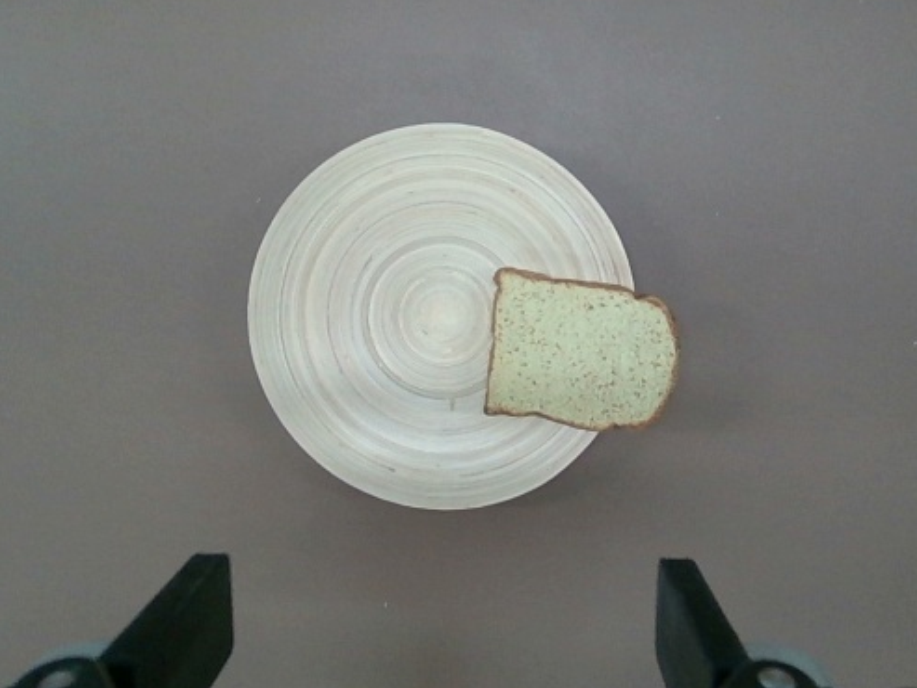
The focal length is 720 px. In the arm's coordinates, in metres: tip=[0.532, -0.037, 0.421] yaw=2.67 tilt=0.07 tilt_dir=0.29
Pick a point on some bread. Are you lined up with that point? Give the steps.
Bread: pixel (584, 352)
Spot straight below the gripper: (506, 310)
Offset right in the image ≈ 0.057 m
Offset up in the image ≈ -0.029 m
Image right, in the arm's axes = (cos(yaw), sin(yaw)) = (cos(2.67), sin(2.67)) = (-0.891, 0.454)
Image up, in the arm's axes = (-sin(yaw), cos(yaw)) = (-0.454, -0.891)
Move = offset right × image right + offset up × image up = 0.057 × (-0.891, 0.454) + (-0.029) × (-0.454, -0.891) = (-0.038, 0.052) m
New position = tip + move = (0.532, -0.037) + (-0.038, 0.052) = (0.494, 0.015) m
Distance to move = √((-0.038)² + 0.052²) = 0.064 m
Lined up (within 0.02 m)? 0.064 ≥ 0.02, so no
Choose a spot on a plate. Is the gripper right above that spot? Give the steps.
Plate: pixel (382, 255)
Spot straight below the gripper: (506, 310)
Offset right in the image ≈ -0.098 m
Offset up in the image ≈ 0.043 m
Image right, in the arm's axes = (cos(yaw), sin(yaw)) = (cos(2.67), sin(2.67)) = (-0.891, 0.454)
Image up, in the arm's axes = (-sin(yaw), cos(yaw)) = (-0.454, -0.891)
Move = offset right × image right + offset up × image up = -0.098 × (-0.891, 0.454) + 0.043 × (-0.454, -0.891) = (0.068, -0.083) m
New position = tip + move = (0.532, -0.037) + (0.068, -0.083) = (0.600, -0.120) m
Distance to move = √(0.068² + (-0.083)²) = 0.107 m
Lined up (within 0.02 m)? 0.107 ≥ 0.02, so no
